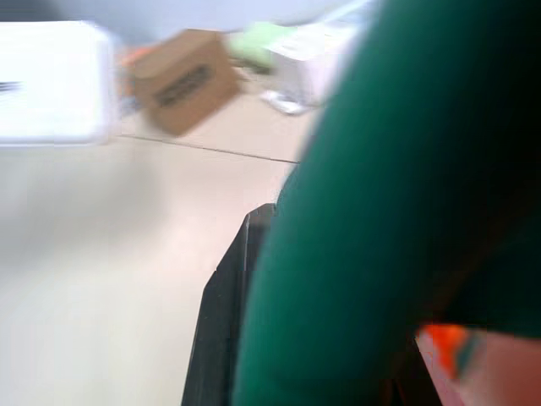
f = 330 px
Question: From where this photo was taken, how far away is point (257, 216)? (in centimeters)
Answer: Roughly 8.9 cm from the viewpoint.

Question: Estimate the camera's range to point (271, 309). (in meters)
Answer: It's about 0.059 m away.

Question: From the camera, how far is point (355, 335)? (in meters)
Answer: Roughly 0.055 m.

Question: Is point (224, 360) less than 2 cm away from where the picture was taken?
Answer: no

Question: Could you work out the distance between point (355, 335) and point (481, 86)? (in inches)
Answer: Around 1.7 in, point to point.

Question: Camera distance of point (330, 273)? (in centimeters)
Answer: It's 5.5 cm away.

